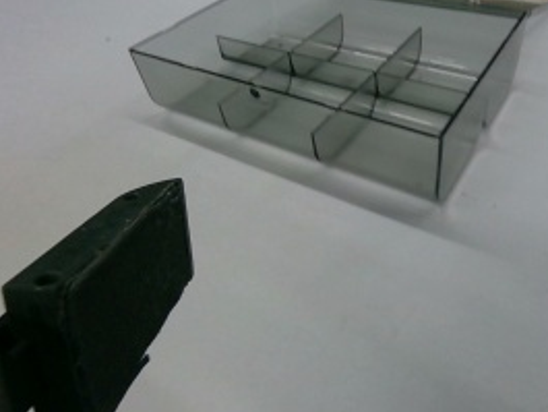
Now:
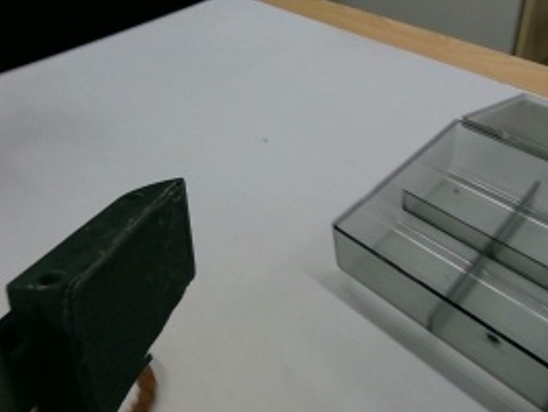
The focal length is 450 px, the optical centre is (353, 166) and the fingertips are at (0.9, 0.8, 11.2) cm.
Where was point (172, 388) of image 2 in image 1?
out of view
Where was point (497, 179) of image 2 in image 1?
[313, 27]
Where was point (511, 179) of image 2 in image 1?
[318, 20]
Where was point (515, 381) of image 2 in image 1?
[307, 144]
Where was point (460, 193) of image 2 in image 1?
[284, 46]
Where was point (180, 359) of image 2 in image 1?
out of view
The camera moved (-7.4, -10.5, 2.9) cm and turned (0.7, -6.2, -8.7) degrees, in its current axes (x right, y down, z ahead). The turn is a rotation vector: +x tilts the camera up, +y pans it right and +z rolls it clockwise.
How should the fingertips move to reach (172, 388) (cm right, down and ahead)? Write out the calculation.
In image 1: out of view, so can't triangulate
Depth ≈ 20.9 cm
Right of the camera = (x - centre x) · depth / focal length = (172 - 353) · 20.9 / 450 = -8.4 cm
Down from the camera = (y - centre y) · depth / focal length = (388 - 166) · 20.9 / 450 = 10.3 cm
Offset = (right, down, depth) - fingertips = (-8.4, 10.3, 20.9) - (0.9, 0.8, 11.2) = (-9.3, 9.5, 9.7) cm
Between the fingers? no
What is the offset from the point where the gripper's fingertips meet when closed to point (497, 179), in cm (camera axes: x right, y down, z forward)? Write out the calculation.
In image 1: (313, 27)
Lens distortion: small
Corrected for the turn = (313, 27) rotated by (-0.7, 6.2, 8.7) degrees = (383, 32)
Disparity in y = 32 - 179 = -147 px
Pixels from centre = 32 - 166 = -134 px
Depth = (focal length · move down - pixels from centre · move ahead) / disparity = (450 · (-10.5) - (-134) · 2.9) / (-147) = (-4725 - (-388.6)) / (-147) = -4336.4 / (-147) = 29.5 cm
Right of the camera = (x - centre x) · depth / focal length = (497 - 353) · 29.5 / 450 = 9.4 cm
Down from the camera = (y - centre y) · depth / focal length = (179 - 166) · 29.5 / 450 = 0.9 cm
Offset = (right, down, depth) - fingertips = (9.4, 0.9, 29.5) - (0.9, 0.8, 11.2) = (8.5, 0.1, 18.3) cm
Between the fingers? no
